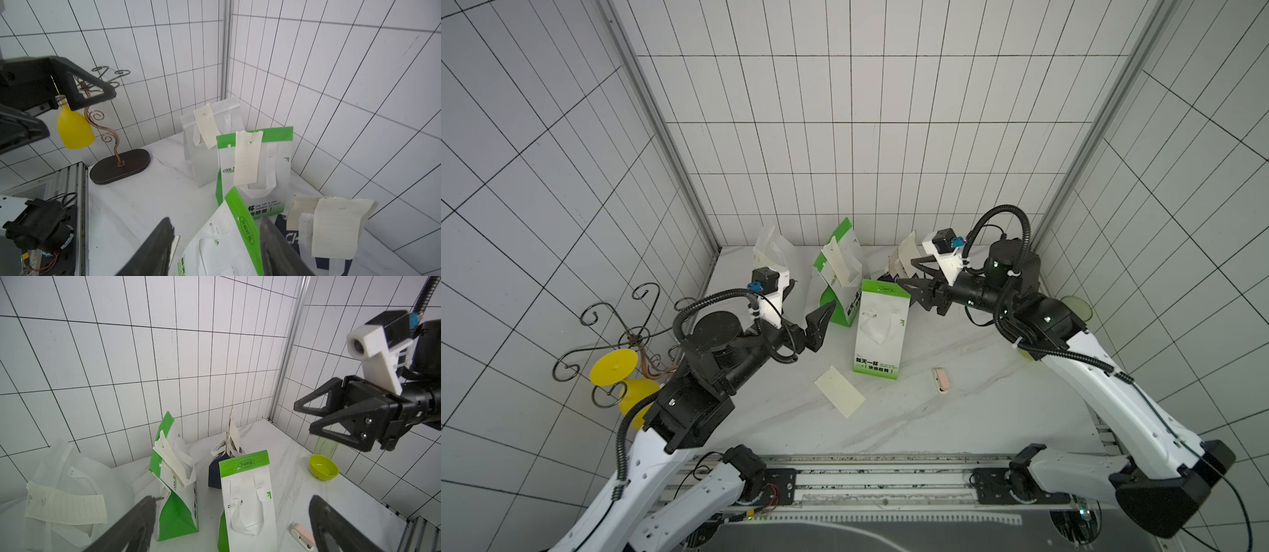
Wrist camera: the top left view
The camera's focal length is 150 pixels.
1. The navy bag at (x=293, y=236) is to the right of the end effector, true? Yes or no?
yes
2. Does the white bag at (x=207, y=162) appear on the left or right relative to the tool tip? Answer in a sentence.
To line up with the white bag at (x=207, y=162), the gripper must shift left.
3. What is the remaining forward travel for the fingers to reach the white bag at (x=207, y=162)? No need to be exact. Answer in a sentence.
In the gripper's forward direction, the gap from the tips to the white bag at (x=207, y=162) measures 39 centimetres.
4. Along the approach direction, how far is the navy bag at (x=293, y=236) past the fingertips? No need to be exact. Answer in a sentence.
Projected onto the approach axis, the distance from the fingertips to the navy bag at (x=293, y=236) comes to 13 centimetres.
